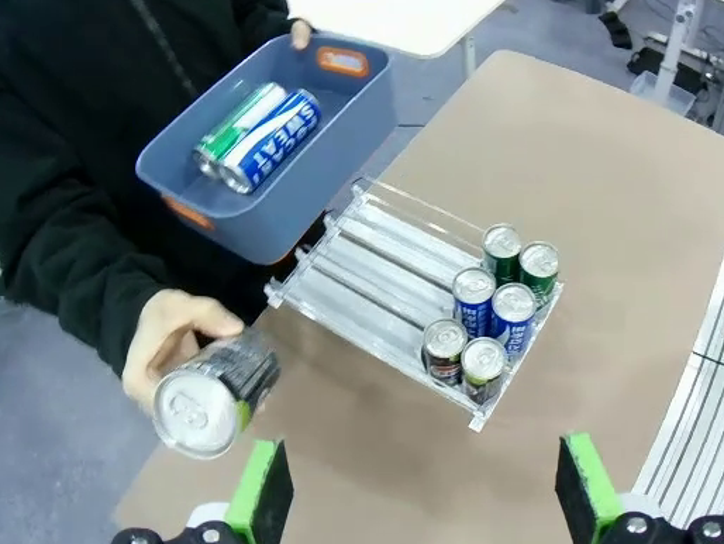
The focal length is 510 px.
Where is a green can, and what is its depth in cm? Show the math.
Pixel: (540, 260)
Opposite edges: (520, 274), (557, 274)
Span in pixels = 557 - 520 = 37 px
Real span ≈ 4.5 cm
Depth = focal length * real span / span in pixels = 510 * 4.5 / 37 = 62.0 cm
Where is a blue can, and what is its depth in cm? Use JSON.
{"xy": [273, 140], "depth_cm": 53.5}
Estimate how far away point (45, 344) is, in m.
1.767
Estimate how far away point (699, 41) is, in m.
2.501
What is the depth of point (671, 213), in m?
0.803
